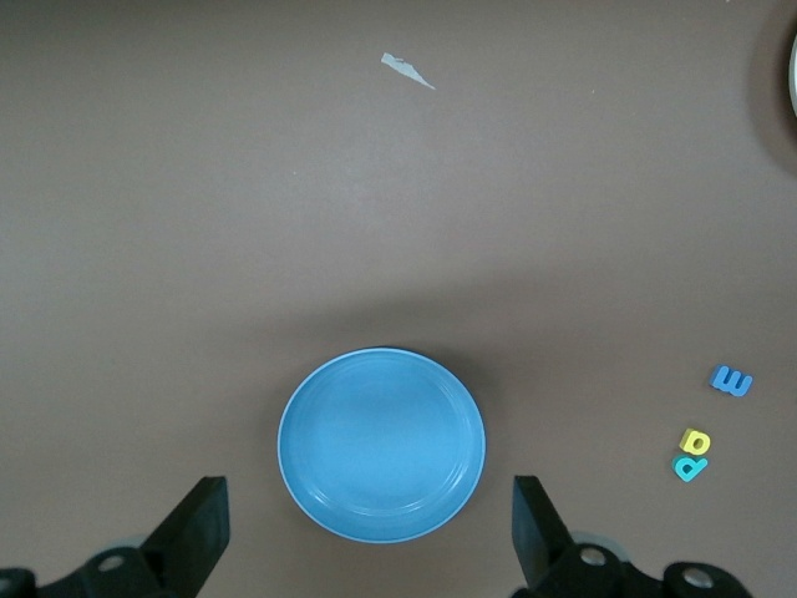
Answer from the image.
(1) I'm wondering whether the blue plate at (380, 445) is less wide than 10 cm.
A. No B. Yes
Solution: A.
